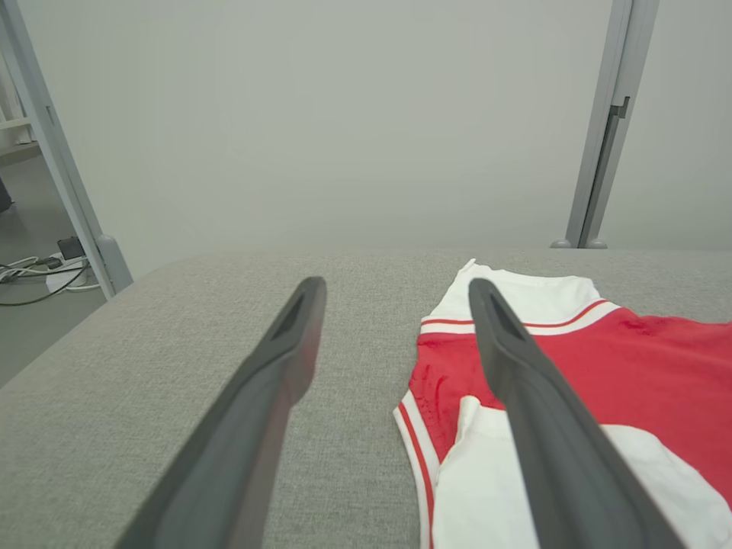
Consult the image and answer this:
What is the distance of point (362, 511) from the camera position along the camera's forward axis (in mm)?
190

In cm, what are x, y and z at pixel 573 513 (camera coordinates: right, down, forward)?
(2.9, 3.4, 5.1)

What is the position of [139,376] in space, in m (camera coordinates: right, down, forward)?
(-0.168, 0.076, 0.299)

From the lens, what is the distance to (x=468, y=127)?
0.64 m

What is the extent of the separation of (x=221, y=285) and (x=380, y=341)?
0.20 m

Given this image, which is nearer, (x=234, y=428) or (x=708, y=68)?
(x=234, y=428)

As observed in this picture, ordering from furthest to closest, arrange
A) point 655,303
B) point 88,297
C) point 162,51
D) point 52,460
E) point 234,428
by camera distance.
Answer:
point 88,297 > point 162,51 > point 655,303 > point 52,460 > point 234,428

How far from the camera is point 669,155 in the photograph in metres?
0.60

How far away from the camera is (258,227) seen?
81.7cm

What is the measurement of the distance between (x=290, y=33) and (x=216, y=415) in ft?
2.27

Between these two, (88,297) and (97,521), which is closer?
(97,521)

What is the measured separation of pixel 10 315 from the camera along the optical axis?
1.13m

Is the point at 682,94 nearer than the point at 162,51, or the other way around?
the point at 682,94

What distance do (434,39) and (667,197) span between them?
1.702 ft

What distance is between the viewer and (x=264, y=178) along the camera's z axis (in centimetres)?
75.7

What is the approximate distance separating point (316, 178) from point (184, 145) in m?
0.26

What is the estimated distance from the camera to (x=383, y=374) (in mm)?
268

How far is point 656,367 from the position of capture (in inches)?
9.41

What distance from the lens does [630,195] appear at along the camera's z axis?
0.65 metres

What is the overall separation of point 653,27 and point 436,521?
72.8cm

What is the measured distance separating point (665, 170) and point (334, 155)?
0.61 metres

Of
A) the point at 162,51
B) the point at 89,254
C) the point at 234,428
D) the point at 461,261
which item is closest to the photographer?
the point at 234,428

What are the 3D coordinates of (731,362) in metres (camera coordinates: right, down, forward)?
(0.255, 0.062, 0.231)
